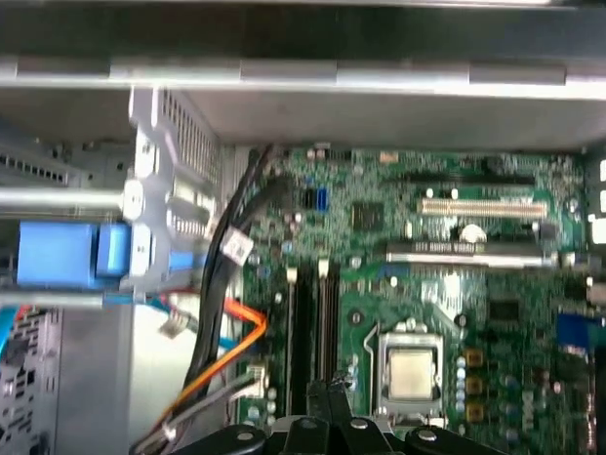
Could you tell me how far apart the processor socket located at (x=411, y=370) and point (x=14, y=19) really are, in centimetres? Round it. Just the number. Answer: 27
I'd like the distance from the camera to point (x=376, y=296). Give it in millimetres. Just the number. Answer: 274
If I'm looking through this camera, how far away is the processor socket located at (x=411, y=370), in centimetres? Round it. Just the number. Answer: 26
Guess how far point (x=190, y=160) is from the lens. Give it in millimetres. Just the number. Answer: 209
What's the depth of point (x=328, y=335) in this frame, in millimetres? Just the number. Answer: 266
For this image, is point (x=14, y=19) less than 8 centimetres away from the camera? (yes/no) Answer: no
